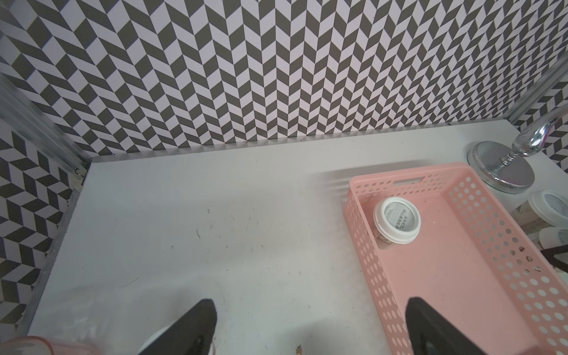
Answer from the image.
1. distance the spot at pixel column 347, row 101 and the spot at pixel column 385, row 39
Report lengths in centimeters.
12.6
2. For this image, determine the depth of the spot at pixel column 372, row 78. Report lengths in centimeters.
44.0
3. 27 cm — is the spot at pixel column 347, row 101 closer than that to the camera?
no
